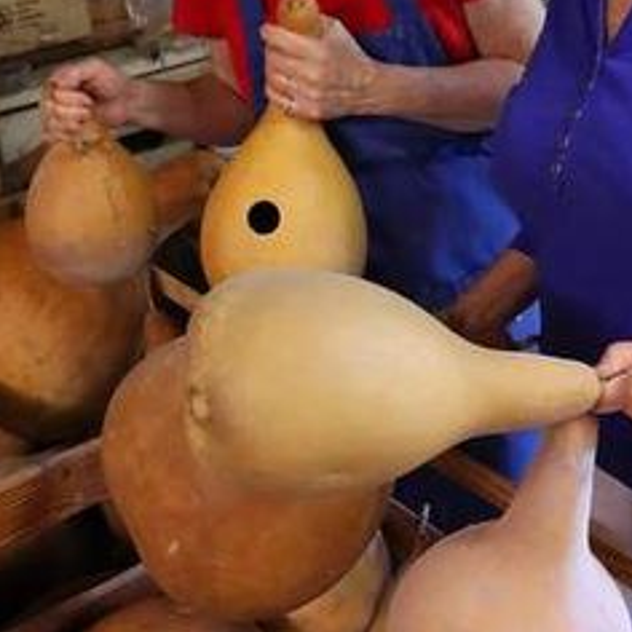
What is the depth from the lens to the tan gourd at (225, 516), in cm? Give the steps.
Edges: (106, 408), (333, 586)
True size across the view ≈ 19.3 cm
Apparent size = √((333 − 106)² + (586 − 408)²) = 288 px
Focal length ≈ 1230 px
Distance = focal length × true size ÷ apparent size = 1230 × 19.3 ÷ 288 = 82.4 cm
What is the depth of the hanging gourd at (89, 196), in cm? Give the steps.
Edges: (89, 128), (90, 285)
True size across the view ≈ 13.4 cm
Apparent size = √((90 − 89)² + (285 − 128)²) = 157 px
Distance = focal length × true size ÷ apparent size = 1230 × 13.4 ÷ 157 = 105.0 cm
